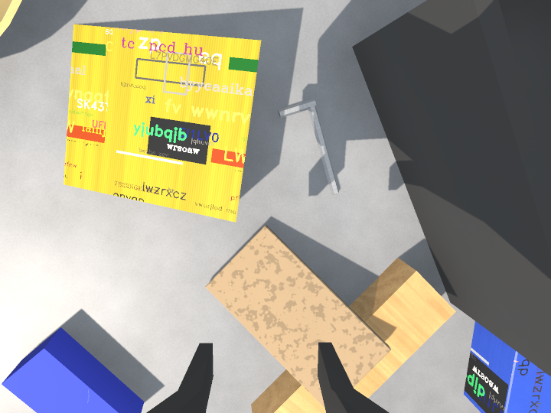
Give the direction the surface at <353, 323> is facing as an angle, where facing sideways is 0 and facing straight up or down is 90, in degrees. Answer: 73
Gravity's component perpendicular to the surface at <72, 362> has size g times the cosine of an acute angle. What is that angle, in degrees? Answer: 90
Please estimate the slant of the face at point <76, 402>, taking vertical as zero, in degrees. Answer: 90
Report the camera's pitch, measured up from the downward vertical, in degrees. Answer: 14
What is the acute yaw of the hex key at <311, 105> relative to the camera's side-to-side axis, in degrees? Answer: 73
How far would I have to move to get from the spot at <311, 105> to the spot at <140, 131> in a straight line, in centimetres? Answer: 9.1
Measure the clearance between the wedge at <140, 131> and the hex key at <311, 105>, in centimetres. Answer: 1.8
